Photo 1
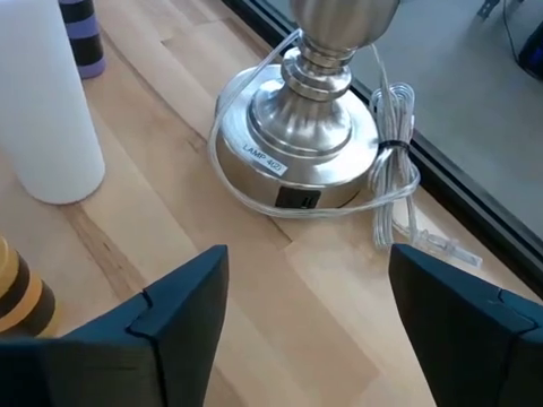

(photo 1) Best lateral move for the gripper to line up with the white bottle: left.
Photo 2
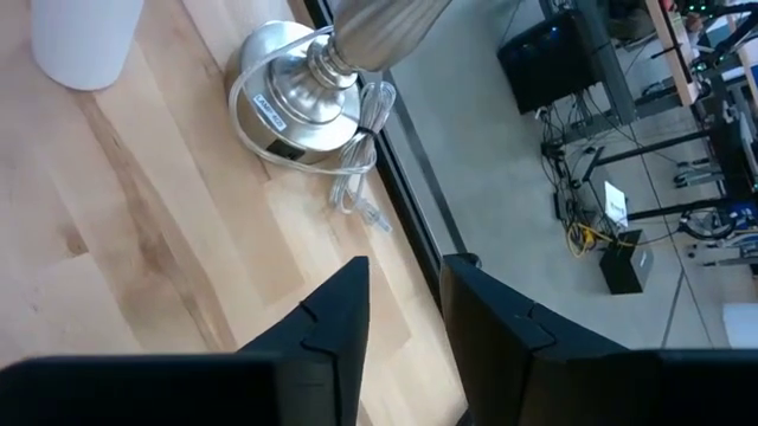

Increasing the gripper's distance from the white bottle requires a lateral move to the right.
